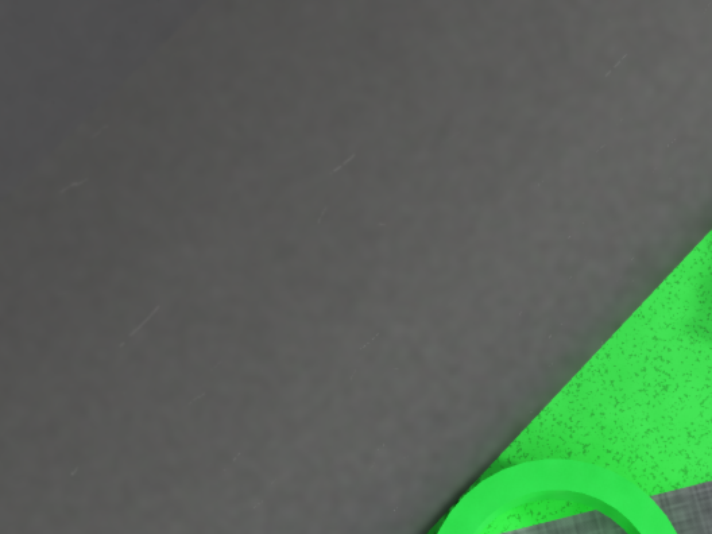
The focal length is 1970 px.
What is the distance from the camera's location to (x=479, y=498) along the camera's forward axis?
0.748 m

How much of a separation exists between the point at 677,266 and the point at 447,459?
0.181m

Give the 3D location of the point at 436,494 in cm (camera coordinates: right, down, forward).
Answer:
(2.9, 8.1, 70.2)

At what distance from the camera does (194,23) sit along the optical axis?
8.61 inches

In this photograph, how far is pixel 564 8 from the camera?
34.6 cm

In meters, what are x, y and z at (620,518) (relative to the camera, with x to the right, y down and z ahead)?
(0.101, 0.096, 0.752)

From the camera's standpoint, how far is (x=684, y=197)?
0.658 m

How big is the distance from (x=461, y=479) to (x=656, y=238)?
0.123 meters

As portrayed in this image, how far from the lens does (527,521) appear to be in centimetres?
76.9

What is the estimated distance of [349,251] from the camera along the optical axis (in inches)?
13.73

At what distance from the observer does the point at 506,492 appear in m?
0.748

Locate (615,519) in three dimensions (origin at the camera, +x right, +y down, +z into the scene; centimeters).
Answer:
(10.1, 9.8, 76.3)

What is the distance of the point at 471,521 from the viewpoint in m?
0.745

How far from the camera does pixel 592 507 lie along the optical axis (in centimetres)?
76.8
